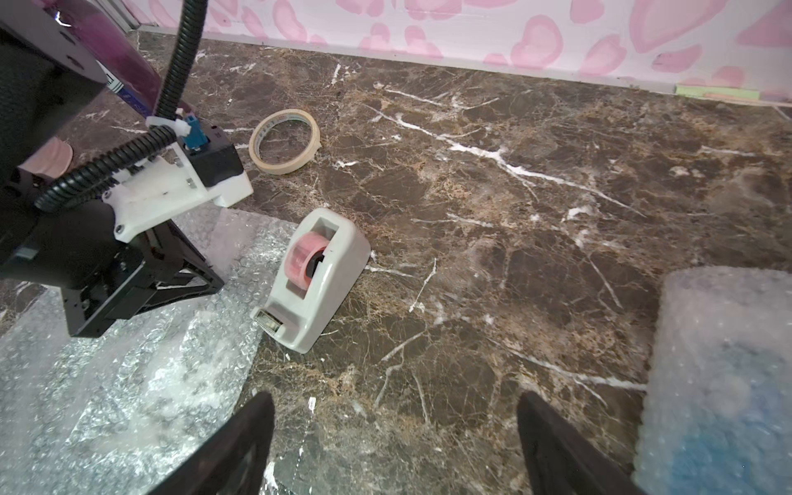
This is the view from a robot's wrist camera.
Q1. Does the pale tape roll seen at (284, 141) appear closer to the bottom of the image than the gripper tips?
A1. no

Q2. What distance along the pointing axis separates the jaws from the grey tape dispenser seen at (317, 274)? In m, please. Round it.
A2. 0.14 metres

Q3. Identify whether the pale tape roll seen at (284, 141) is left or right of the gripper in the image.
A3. left

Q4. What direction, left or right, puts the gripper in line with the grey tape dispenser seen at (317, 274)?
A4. left

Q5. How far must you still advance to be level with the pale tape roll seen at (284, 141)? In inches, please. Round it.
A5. 13 inches

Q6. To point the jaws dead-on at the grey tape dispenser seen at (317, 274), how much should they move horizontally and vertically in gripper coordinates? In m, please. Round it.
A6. left by 0.07 metres, down by 0.04 metres

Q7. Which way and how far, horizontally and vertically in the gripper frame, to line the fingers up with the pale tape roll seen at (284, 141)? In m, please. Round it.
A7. left by 0.15 metres, up by 0.04 metres

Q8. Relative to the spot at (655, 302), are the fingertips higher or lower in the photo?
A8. lower

